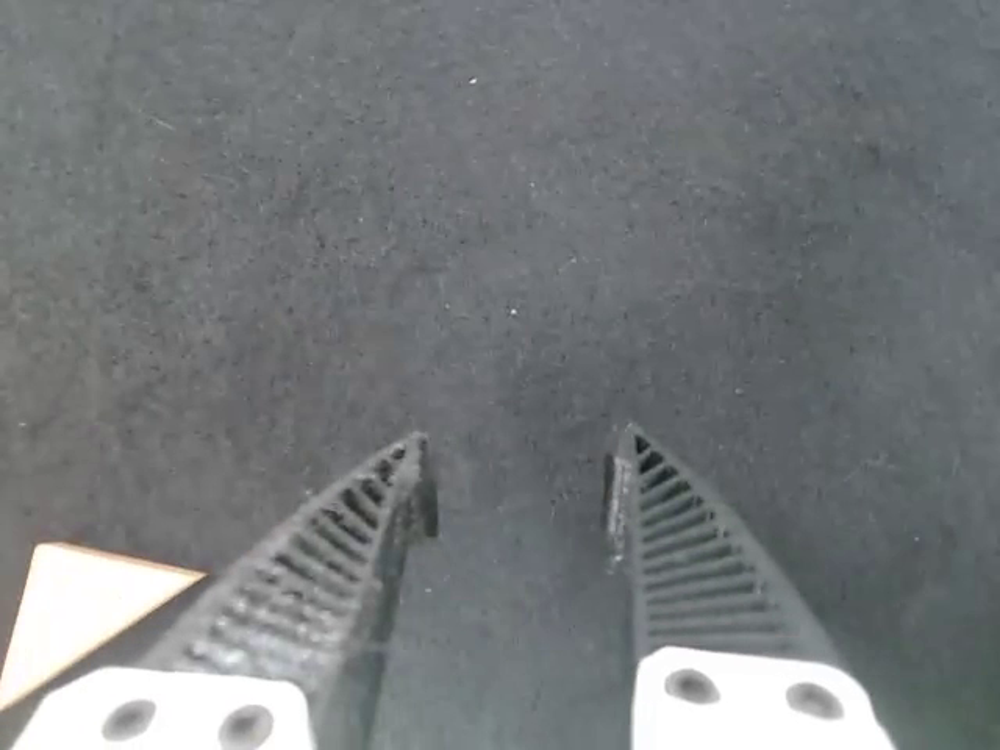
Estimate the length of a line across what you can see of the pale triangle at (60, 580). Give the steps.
Real size: about 2.6 cm
Edges: (37, 545), (102, 642)
Size in the image = sqrt((102 - 37)^2 + (642 - 545)^2) = 117 px
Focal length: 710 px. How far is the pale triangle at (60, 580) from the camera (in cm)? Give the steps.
Depth = focal length * real size / size in the image = 710 * 2.6 / 117 = 15.8 cm
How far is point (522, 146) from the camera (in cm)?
18.2
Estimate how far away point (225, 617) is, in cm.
8.7
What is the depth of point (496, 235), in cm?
17.7
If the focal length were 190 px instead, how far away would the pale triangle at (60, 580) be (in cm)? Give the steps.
Depth = focal length * real size / size in the image = 190 * 2.6 / 117 = 4.2 cm
